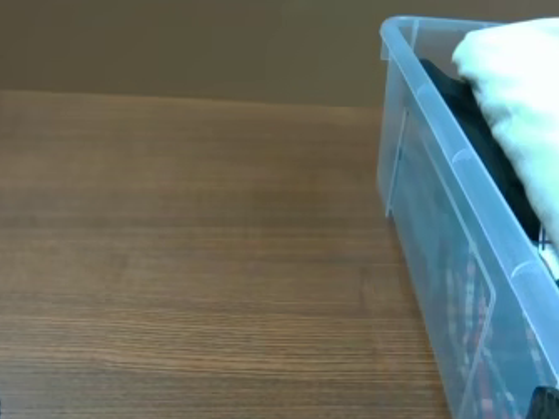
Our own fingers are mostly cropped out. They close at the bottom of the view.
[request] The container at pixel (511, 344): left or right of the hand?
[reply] right
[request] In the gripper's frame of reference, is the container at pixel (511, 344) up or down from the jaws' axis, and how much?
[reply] 0.065 m down
